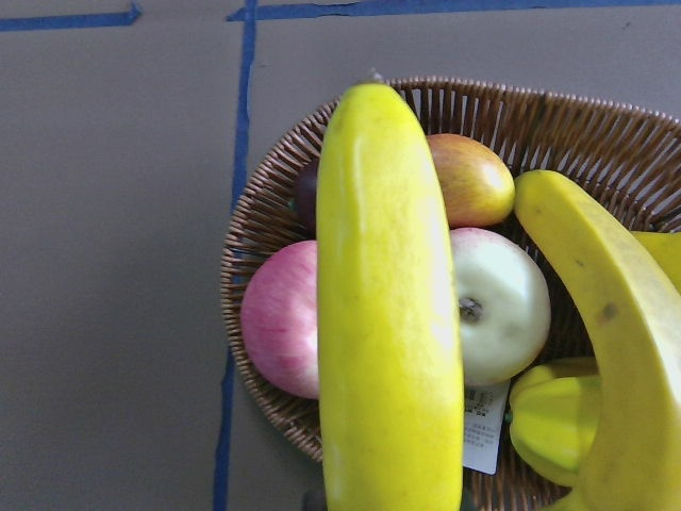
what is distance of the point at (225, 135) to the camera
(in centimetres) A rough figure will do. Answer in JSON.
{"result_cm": 34}
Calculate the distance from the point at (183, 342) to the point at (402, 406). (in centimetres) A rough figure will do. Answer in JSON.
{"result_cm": 27}
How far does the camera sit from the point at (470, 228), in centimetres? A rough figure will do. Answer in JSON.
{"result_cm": 26}
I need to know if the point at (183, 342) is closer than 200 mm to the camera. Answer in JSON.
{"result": false}
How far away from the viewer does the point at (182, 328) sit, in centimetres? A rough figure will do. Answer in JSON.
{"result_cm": 34}
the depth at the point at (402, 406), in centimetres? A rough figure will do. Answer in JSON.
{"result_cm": 10}
